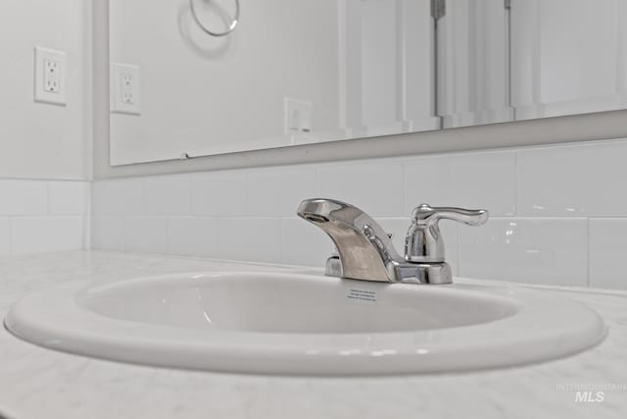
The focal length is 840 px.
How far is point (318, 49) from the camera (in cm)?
112.8
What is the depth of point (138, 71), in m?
1.438
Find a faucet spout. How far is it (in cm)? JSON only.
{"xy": [354, 239], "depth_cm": 88.8}
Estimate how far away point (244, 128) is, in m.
1.224
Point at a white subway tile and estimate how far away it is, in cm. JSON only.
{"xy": [526, 251], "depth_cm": 92.2}
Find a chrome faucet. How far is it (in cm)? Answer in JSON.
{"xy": [378, 246], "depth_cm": 88.2}
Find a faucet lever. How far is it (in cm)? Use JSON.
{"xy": [431, 234], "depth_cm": 87.9}
